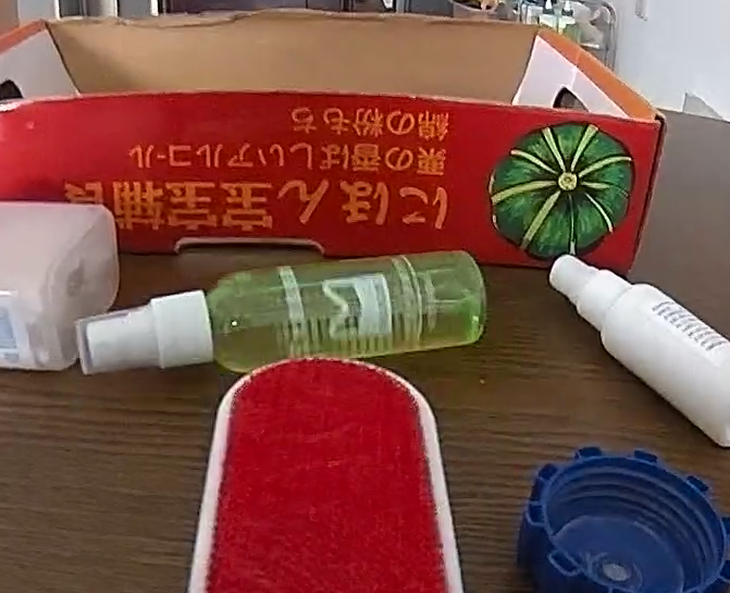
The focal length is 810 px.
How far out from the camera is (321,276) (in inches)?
9.84

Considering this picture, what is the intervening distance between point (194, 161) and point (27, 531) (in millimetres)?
164

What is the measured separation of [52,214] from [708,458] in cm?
23.0

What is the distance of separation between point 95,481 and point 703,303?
0.253 meters

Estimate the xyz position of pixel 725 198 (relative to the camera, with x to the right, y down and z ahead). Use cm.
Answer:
(21.4, -6.5, 45.0)

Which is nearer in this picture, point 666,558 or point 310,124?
point 666,558

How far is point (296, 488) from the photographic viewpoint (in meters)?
0.153

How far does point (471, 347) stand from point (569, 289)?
0.046 meters

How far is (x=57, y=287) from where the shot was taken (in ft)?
0.787

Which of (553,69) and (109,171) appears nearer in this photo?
(109,171)

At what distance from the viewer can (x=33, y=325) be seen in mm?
237

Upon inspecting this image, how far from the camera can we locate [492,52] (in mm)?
509

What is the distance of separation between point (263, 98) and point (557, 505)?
18.5 cm

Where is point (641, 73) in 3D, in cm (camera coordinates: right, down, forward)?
(63.4, -53.5, 176.2)

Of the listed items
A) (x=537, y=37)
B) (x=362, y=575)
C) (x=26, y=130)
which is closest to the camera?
(x=362, y=575)

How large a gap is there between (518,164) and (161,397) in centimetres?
16.2

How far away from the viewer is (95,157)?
30.5cm

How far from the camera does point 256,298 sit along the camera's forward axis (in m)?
0.241

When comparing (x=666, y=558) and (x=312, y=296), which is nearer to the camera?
(x=666, y=558)

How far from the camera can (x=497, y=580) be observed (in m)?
0.185

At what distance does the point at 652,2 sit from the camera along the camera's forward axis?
1.703 metres

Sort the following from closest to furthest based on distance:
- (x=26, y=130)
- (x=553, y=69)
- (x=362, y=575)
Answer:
(x=362, y=575) → (x=26, y=130) → (x=553, y=69)

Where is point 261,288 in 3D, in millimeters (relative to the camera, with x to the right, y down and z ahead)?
(-31, -3, 243)
